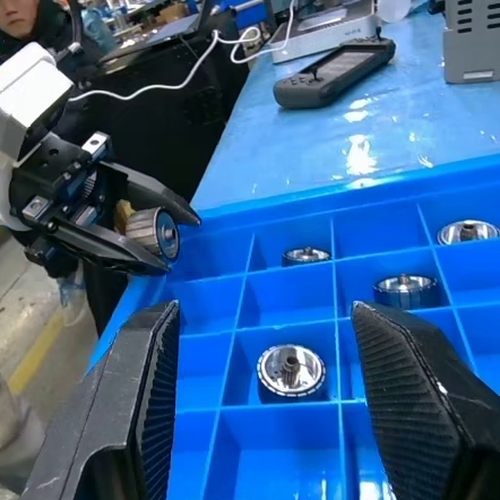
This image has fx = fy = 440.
Query: Estimate the distance from the camera to the ribbed silver metal roller located at (151, 226). Answer in metres. Format: JSON
Result: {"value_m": 0.253}
Query: Looking at the picture, what's the actual width of the ribbed silver metal roller located at (151, 226)? Answer in metres. Format: JSON
Result: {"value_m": 0.035}
